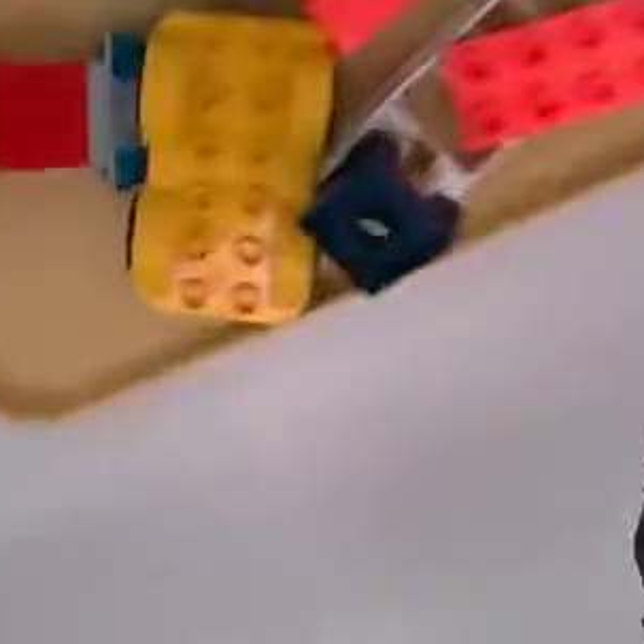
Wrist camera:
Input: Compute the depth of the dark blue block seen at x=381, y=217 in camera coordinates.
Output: 235 mm.
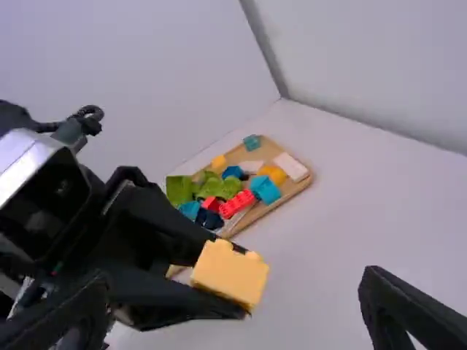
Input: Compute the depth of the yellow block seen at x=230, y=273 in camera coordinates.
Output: 129 mm.
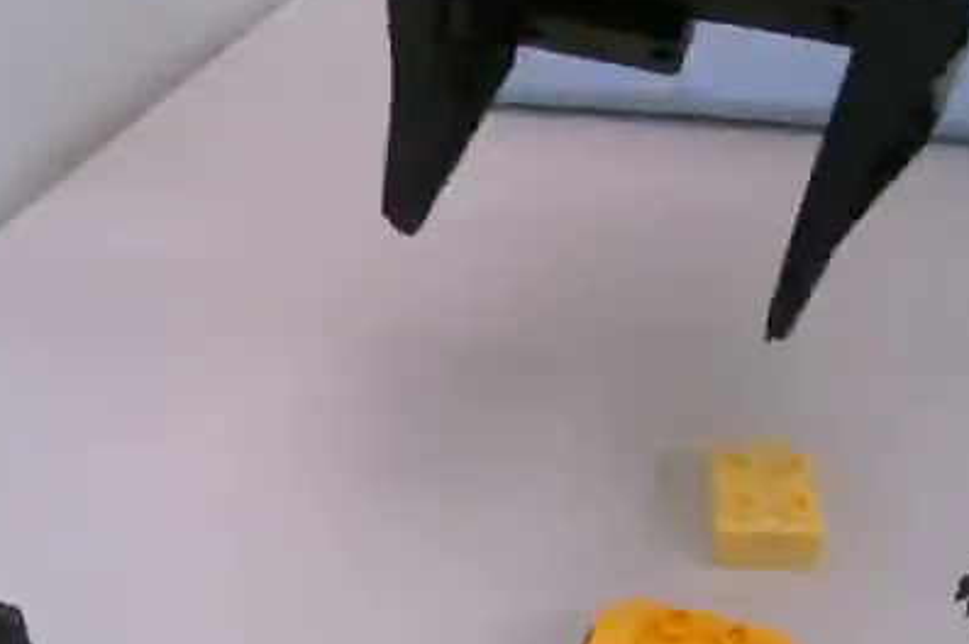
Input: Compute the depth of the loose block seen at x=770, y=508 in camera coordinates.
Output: 295 mm.
